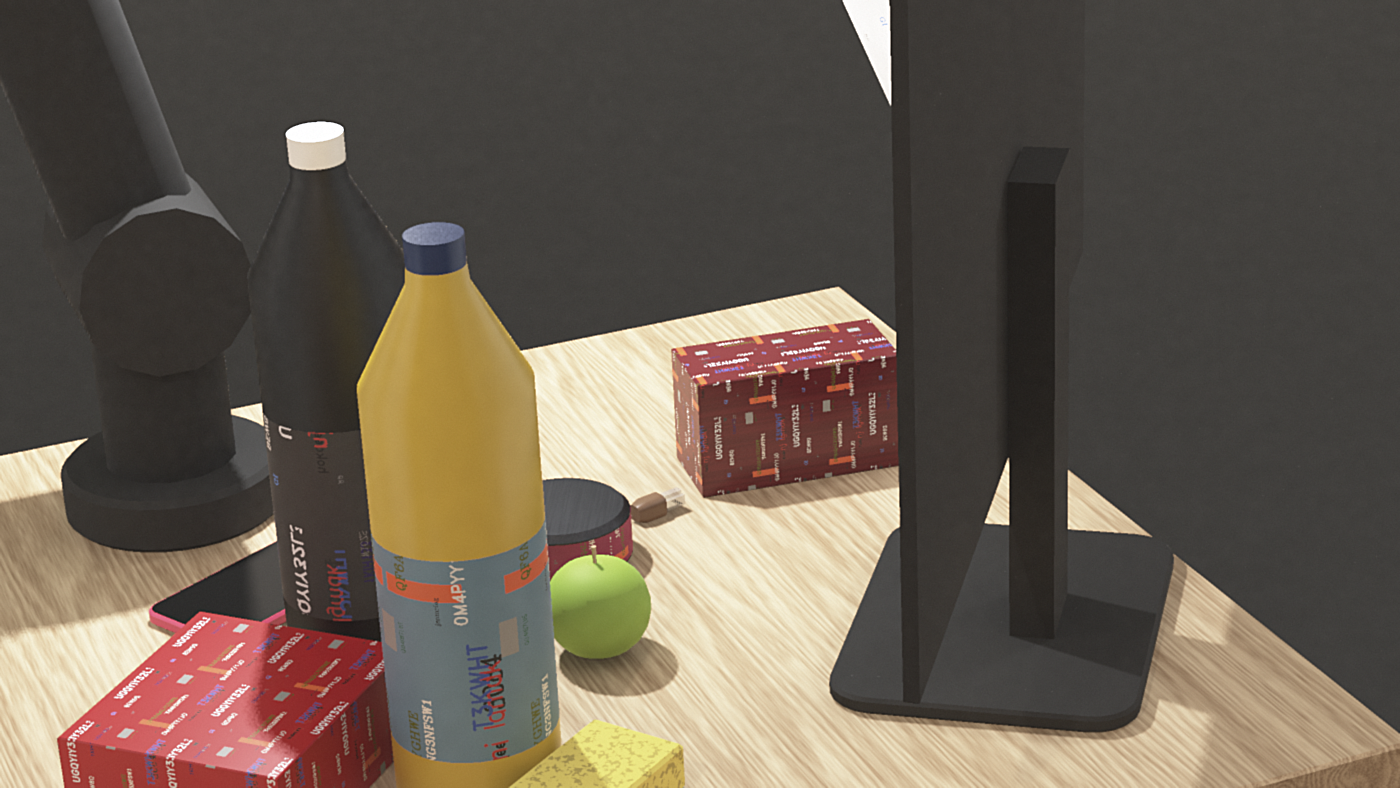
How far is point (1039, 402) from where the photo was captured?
5.419 feet

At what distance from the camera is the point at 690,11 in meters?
5.433

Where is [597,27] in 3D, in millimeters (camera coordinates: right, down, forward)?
(-179, -641, 5372)

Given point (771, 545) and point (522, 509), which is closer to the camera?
point (522, 509)

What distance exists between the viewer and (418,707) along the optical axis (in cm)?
155.2

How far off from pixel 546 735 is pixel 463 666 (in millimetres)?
70

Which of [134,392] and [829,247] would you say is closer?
[134,392]

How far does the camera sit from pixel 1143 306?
4128mm

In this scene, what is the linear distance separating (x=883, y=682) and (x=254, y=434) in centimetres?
48.7

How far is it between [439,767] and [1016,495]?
0.353 metres

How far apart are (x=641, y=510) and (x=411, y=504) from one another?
0.390 meters

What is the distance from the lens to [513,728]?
1557 millimetres

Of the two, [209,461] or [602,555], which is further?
[209,461]

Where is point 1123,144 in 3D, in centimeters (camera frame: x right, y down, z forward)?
(65.0, -38.3, 470.9)

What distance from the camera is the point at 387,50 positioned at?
208.86 inches

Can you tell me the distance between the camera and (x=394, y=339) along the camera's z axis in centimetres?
149.1

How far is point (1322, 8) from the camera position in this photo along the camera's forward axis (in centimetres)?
528.6

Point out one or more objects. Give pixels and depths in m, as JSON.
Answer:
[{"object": "monitor", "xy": [993, 396], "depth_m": 1.611}, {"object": "plug", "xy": [656, 505], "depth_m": 1.881}]
